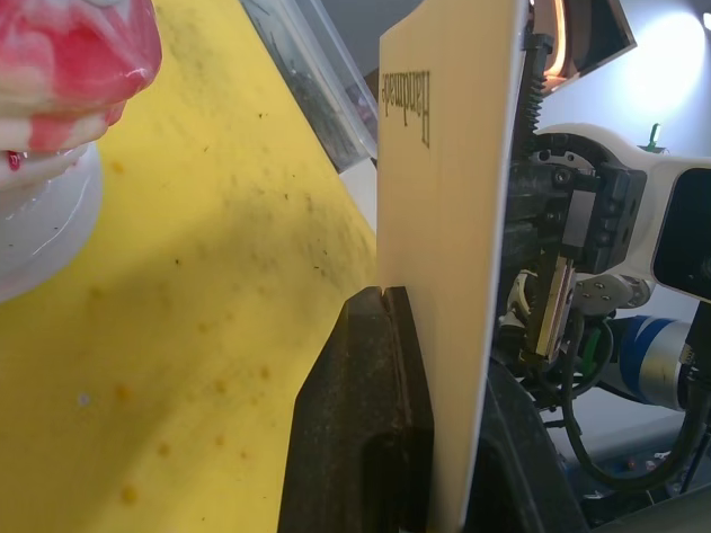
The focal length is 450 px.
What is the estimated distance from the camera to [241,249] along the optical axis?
0.723ft

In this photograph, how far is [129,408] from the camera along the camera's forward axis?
0.435 feet

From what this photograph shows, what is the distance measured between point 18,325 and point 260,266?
0.394 ft

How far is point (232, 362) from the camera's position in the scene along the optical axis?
0.594 feet

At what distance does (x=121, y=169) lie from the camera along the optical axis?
6.73 inches

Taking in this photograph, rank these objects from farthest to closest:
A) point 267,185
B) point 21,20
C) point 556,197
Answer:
1. point 267,185
2. point 556,197
3. point 21,20

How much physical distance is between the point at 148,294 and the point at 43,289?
35 millimetres

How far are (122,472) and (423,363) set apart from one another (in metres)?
0.104

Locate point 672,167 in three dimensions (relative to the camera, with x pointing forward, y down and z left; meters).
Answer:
(0.150, -0.034, -0.109)

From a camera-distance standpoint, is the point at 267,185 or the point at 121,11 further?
the point at 267,185

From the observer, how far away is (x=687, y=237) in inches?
5.90

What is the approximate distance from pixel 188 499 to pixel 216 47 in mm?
269

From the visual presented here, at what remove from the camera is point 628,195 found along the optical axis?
144mm

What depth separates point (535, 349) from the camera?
0.165 m

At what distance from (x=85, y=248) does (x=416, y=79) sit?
11.9 centimetres

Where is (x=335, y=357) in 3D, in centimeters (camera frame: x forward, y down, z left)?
(6.8, 1.4, 0.3)

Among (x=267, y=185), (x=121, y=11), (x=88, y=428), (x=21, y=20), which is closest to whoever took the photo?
(x=21, y=20)

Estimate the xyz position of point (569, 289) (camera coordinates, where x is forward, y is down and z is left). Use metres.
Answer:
(0.155, 0.008, -0.075)

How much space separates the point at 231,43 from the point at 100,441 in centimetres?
28.3

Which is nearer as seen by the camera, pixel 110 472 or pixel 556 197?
pixel 110 472

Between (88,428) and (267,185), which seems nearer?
(88,428)

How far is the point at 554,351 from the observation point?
0.169 meters

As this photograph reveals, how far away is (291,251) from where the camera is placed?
26.3 cm
